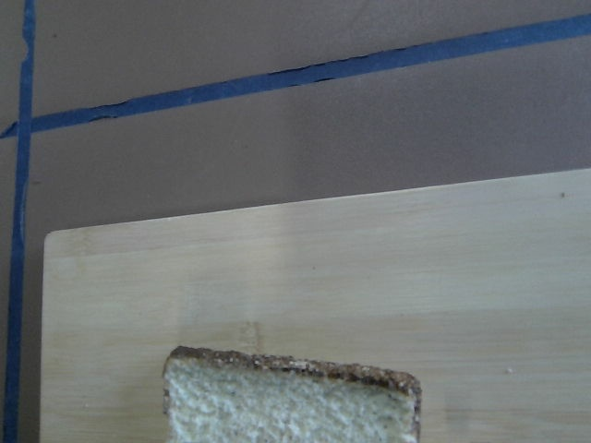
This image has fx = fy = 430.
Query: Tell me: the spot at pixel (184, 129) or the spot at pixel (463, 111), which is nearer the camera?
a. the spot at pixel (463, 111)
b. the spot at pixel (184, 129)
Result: a
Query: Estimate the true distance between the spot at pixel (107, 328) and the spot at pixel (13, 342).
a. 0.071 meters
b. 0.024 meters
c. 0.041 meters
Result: a
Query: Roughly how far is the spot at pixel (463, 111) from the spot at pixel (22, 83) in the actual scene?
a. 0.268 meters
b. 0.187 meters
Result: a
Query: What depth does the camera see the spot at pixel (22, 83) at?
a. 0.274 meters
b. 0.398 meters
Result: a
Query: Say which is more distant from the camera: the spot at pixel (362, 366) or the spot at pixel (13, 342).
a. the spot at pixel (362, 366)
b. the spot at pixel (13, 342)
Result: b
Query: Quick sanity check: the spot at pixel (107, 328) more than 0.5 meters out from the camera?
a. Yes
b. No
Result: b
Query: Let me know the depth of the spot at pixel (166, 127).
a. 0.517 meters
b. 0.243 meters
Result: b
